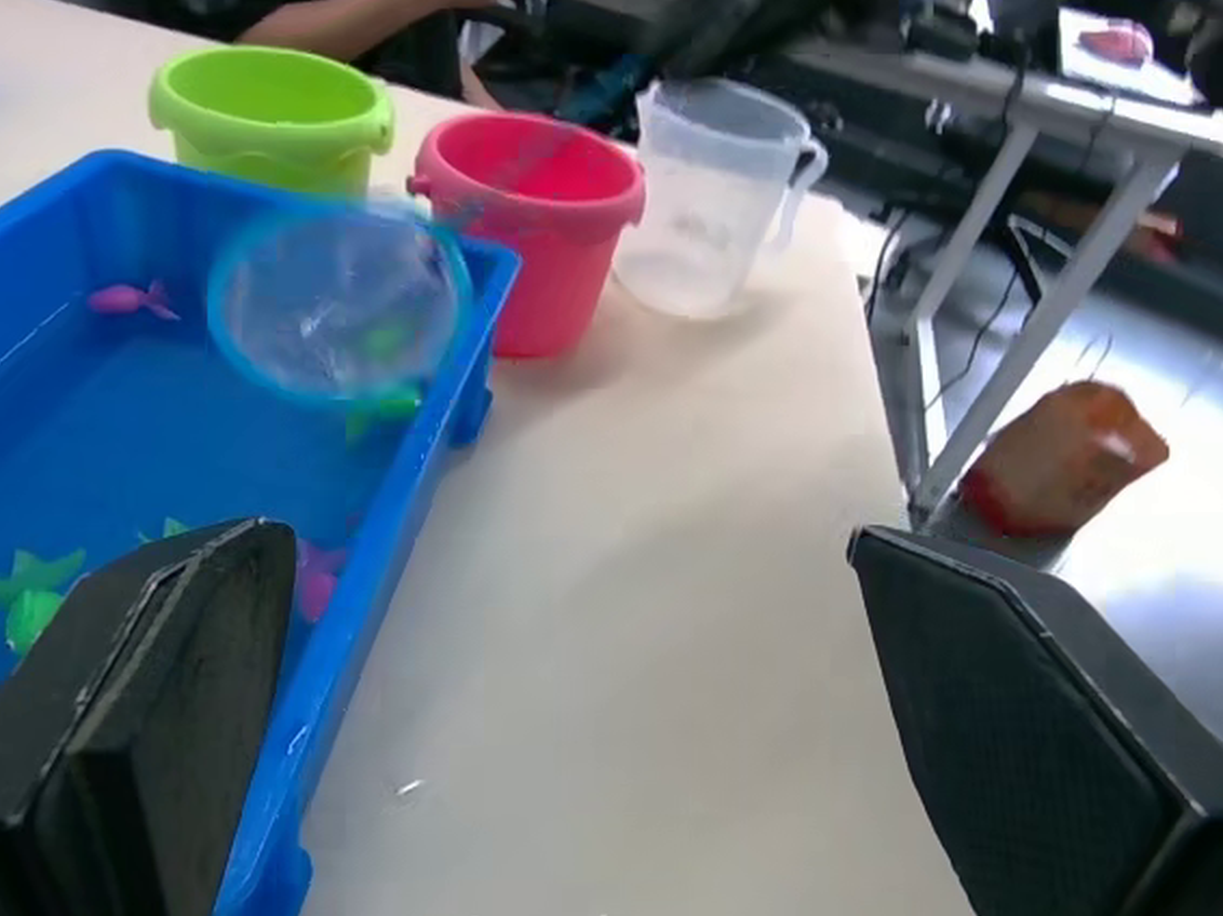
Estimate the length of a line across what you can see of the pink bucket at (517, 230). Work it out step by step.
Real size ~ 10.0 cm
Edge pixels: (410, 178), (608, 274)
Size in pixels = sqrt((608 - 410)**2 + (274 - 178)**2) = 220 px
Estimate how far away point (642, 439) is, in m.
0.403
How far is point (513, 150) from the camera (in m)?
0.437
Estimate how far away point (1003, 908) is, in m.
0.069
